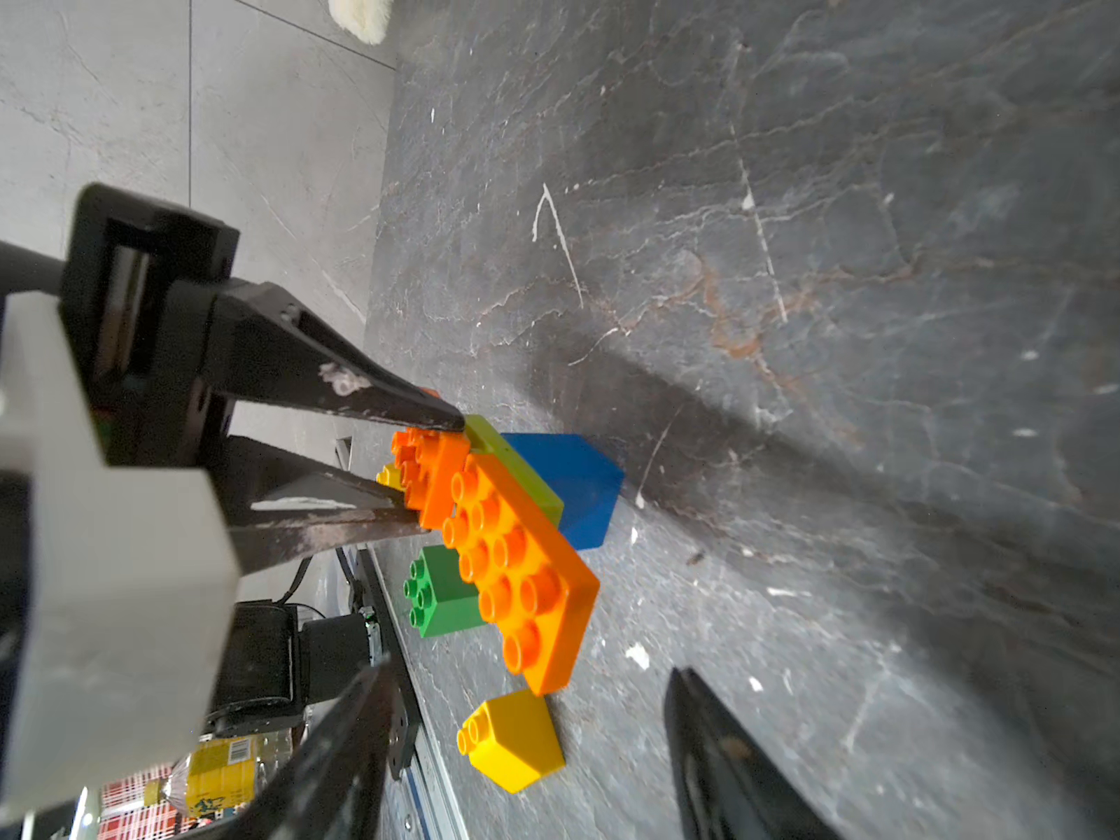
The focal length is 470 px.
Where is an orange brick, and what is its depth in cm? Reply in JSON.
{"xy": [537, 584], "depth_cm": 11.7}
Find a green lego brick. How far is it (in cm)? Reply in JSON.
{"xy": [444, 599], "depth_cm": 23.6}
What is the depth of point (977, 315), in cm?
9.5
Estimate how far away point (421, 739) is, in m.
0.355
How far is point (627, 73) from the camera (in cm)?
18.4
